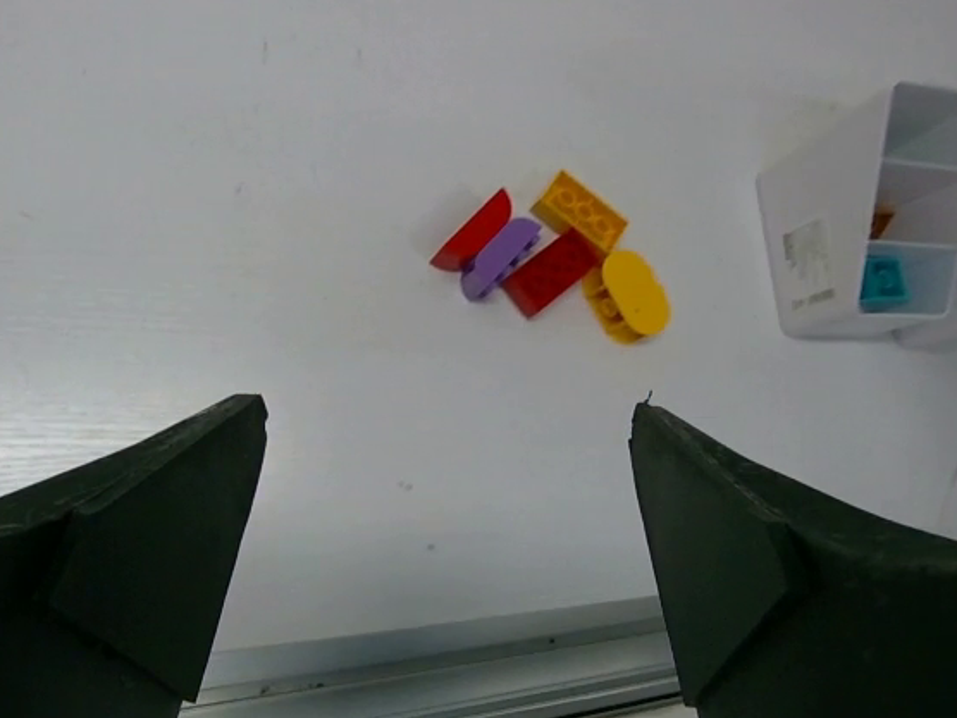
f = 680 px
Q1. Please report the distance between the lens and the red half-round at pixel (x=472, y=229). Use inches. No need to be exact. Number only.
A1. 17

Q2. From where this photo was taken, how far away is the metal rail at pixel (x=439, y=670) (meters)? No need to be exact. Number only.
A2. 0.40

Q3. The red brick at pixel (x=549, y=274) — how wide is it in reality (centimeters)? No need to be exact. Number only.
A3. 3

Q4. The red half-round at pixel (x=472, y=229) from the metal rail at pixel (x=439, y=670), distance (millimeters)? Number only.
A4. 270

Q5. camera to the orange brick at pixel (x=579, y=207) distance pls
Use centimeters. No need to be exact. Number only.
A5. 48

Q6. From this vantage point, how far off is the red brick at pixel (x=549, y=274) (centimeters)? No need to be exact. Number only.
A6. 46

